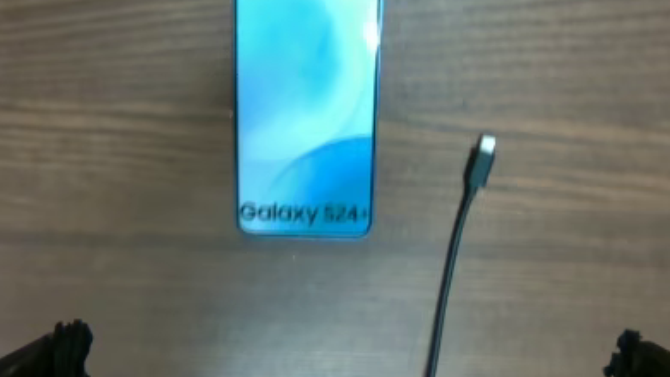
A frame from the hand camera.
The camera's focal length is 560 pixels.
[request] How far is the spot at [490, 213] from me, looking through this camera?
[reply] Seen from the camera, the spot at [490, 213] lies at a depth of 31.6 centimeters.
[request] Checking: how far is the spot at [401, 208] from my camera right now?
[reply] The distance from the camera to the spot at [401, 208] is 31.4 centimeters.
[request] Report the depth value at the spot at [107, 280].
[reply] The spot at [107, 280] appears at a camera distance of 32.4 centimeters.
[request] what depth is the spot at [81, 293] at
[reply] Measured from the camera, the spot at [81, 293] is 32.6 centimeters away.
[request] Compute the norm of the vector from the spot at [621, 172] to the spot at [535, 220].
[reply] distance from the spot at [621, 172] to the spot at [535, 220] is roughly 5.5 centimeters
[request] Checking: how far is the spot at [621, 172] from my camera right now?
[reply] The range from the camera to the spot at [621, 172] is 31.0 centimeters.
